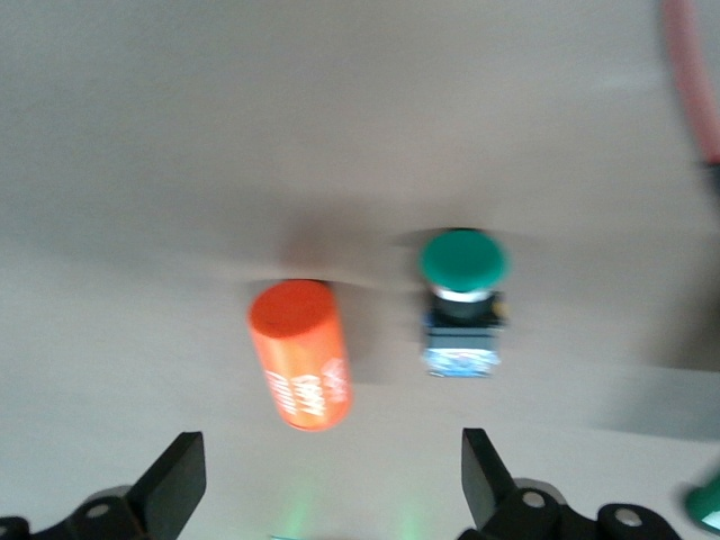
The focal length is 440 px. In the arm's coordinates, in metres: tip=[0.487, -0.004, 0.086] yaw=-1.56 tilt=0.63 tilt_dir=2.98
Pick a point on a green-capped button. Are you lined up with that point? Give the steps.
Green-capped button: pixel (461, 298)
Where the gripper would land if it went straight down: (364, 277)
Offset right in the image: about 0.047 m
Offset up in the image: about 0.018 m (measured in the arm's xy plane; from this camera angle, the point appears below the landing spot)
Image right, in the arm's axes = (cos(yaw), sin(yaw)) = (cos(-1.56), sin(-1.56)) = (0.011, -1.000)
Image up, in the arm's axes = (-sin(yaw), cos(yaw)) = (1.000, 0.011)
Move = offset right * image right + offset up * image up = 0.047 * (0.011, -1.000) + 0.018 * (1.000, 0.011) = (0.019, -0.047) m
Goal = tip + move = (0.487, -0.004) + (0.019, -0.047) = (0.506, -0.051) m
Length of the move = sqrt(0.019^2 + (-0.047)^2) = 0.051 m
Lined up (within 0.02 m)? 0.051 >= 0.02, so no
